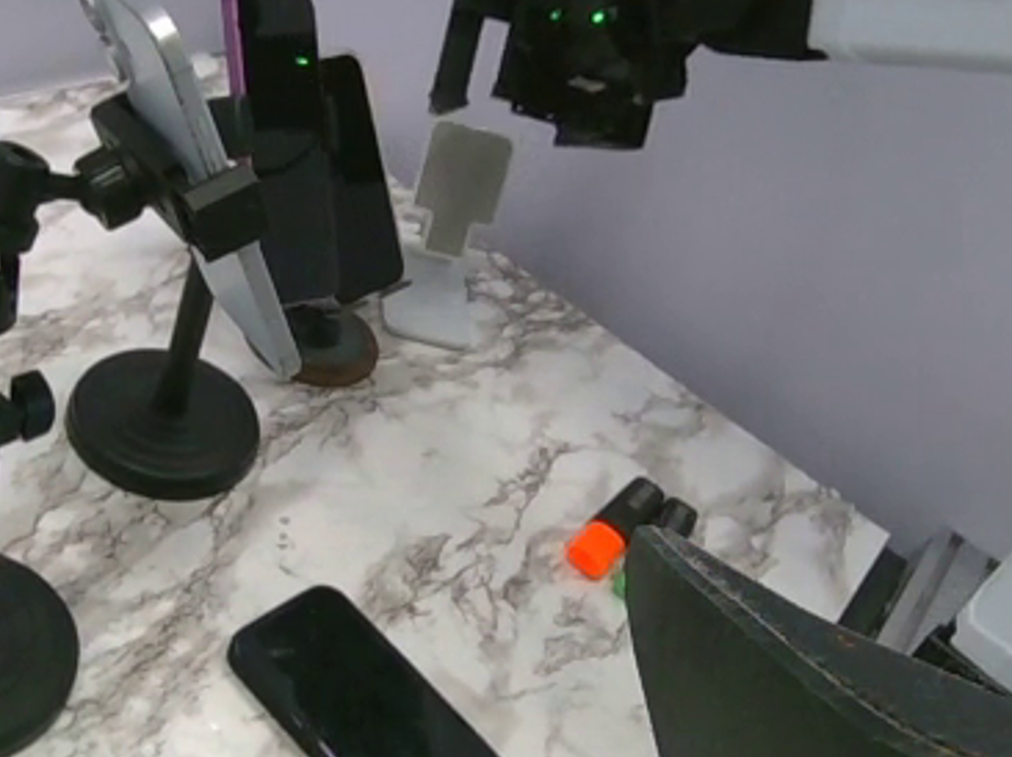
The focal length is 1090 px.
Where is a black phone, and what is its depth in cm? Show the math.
Pixel: (371, 250)
Opposite edges: (354, 60), (372, 294)
Size in pixels = sqrt((372 - 354)^2 + (294 - 60)^2) = 235 px
True size ≈ 14.4 cm
Distance from the camera = focal length * true size / size in pixels = 1090 * 14.4 / 235 = 66.8 cm
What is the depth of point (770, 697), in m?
0.099
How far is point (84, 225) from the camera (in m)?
0.757
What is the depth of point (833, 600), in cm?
70.9
